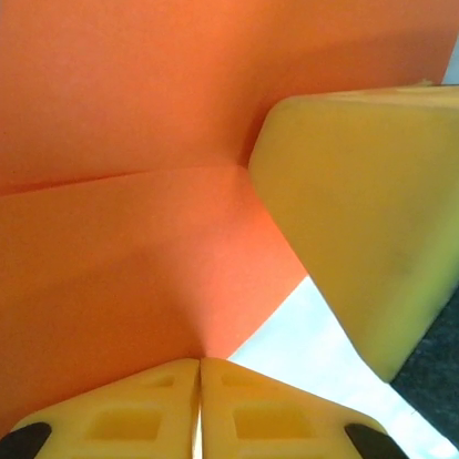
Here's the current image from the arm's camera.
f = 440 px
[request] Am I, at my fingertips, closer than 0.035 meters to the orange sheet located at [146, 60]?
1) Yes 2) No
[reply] 2
